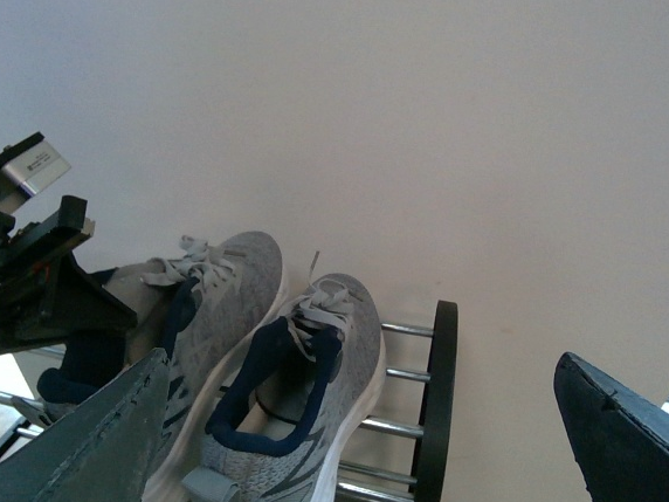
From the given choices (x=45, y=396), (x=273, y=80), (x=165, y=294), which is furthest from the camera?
(x=273, y=80)

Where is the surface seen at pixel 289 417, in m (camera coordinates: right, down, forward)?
(-0.032, 0.119, 0.329)

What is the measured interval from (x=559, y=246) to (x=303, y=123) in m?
0.271

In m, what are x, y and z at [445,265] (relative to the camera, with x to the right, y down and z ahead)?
(0.114, 0.015, 0.484)

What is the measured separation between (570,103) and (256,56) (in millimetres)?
269

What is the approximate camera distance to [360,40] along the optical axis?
0.392m

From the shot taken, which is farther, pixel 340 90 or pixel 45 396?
pixel 340 90

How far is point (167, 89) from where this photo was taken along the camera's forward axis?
17.59 inches

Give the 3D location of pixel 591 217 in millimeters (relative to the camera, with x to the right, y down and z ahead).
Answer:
(235, -31, 430)

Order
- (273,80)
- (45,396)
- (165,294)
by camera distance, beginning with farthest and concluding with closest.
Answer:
(273,80)
(165,294)
(45,396)

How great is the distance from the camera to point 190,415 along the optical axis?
0.920 feet

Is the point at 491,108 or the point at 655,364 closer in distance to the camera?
the point at 491,108

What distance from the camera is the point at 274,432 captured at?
12.58 inches

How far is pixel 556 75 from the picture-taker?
377mm

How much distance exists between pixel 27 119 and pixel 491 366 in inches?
23.11

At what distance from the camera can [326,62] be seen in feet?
1.331

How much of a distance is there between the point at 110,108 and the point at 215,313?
0.927 feet

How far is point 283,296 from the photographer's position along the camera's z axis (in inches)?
13.86

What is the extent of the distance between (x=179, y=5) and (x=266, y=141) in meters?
0.137

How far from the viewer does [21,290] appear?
9.81 inches

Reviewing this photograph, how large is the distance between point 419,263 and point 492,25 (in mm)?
229

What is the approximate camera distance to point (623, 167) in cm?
40.3
